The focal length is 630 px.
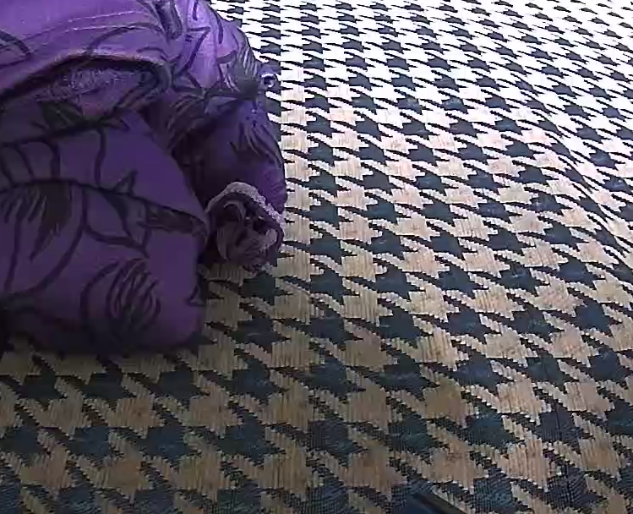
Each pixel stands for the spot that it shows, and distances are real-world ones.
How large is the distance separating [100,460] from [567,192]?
0.22m

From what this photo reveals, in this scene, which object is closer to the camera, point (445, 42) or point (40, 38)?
point (40, 38)

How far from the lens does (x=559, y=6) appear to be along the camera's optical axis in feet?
1.47

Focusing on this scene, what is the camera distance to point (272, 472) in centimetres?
17.2

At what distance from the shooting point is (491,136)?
1.012 feet

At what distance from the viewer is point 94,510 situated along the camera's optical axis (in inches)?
6.38

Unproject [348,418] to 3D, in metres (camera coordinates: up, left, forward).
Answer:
(-0.048, -0.010, 0.186)

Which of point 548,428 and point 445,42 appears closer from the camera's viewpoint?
point 548,428

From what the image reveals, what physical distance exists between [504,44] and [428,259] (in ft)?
0.72

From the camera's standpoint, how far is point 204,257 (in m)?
0.22

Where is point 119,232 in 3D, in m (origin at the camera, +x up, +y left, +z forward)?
(0.008, 0.059, 0.184)

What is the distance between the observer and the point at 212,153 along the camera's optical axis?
0.771ft

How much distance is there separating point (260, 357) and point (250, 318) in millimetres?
18

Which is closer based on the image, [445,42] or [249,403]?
[249,403]

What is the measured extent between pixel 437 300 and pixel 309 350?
52 mm

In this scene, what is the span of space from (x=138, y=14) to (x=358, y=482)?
15.0 cm

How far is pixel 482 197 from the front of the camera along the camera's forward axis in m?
0.27

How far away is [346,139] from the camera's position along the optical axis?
1.003ft

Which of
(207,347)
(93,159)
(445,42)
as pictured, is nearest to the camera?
(93,159)

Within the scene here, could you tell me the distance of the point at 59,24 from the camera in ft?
0.54

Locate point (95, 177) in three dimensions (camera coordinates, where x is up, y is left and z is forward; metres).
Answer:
(0.026, 0.066, 0.183)

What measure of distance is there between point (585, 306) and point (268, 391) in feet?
0.40

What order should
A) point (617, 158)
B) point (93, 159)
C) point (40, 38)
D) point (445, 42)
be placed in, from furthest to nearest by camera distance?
point (445, 42) → point (617, 158) → point (93, 159) → point (40, 38)
